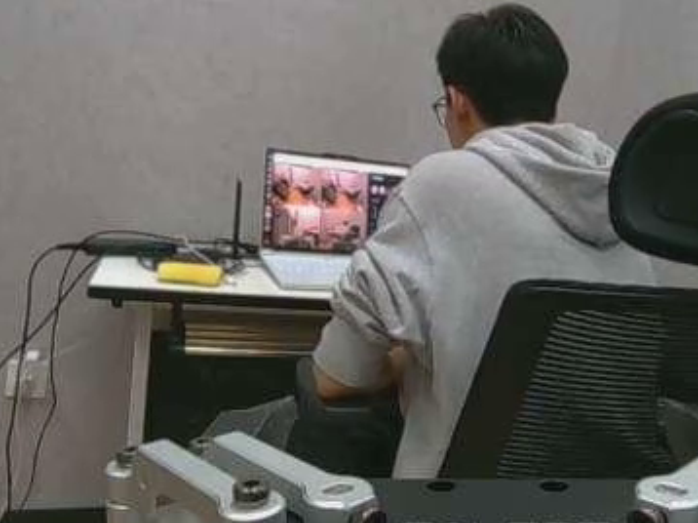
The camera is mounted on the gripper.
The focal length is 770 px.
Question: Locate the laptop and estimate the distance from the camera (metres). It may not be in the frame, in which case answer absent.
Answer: (x=318, y=200), 1.76 m

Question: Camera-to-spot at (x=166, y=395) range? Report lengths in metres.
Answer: I'd say 1.75 m.

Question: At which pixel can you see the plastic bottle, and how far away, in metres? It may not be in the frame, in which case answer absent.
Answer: absent

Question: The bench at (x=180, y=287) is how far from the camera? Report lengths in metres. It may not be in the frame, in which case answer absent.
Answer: The camera is 1.43 m from the bench at (x=180, y=287).

